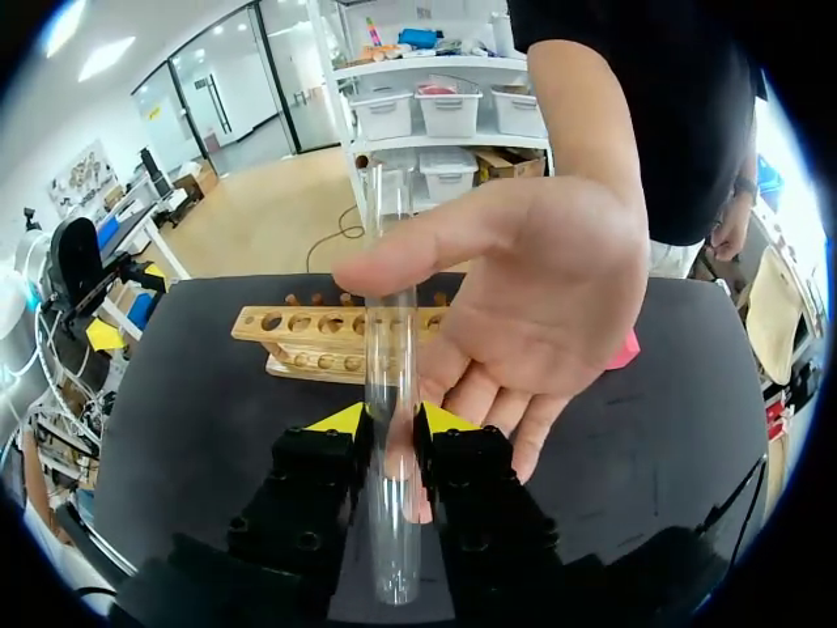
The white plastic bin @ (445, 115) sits 103.6 centimeters from the camera.
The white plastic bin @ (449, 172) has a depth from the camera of 131.3 centimeters.
